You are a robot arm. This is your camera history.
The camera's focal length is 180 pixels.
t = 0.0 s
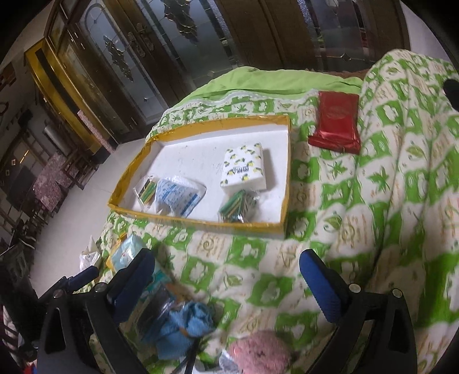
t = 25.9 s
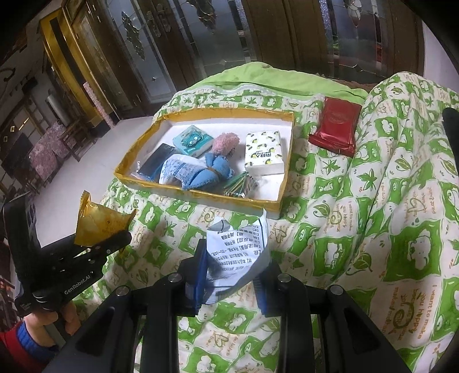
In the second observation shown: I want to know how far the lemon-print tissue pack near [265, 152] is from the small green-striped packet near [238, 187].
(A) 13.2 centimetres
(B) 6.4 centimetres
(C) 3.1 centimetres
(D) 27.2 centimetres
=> (B) 6.4 centimetres
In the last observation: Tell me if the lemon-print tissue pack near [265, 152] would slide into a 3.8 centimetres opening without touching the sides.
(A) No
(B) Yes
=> (A) No
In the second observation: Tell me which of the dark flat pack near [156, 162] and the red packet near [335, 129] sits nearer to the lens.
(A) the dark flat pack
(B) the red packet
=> (B) the red packet
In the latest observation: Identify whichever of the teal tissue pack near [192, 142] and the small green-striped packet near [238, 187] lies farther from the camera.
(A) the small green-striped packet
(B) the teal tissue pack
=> (B) the teal tissue pack
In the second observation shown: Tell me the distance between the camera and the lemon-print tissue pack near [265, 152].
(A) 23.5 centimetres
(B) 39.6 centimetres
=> (A) 23.5 centimetres
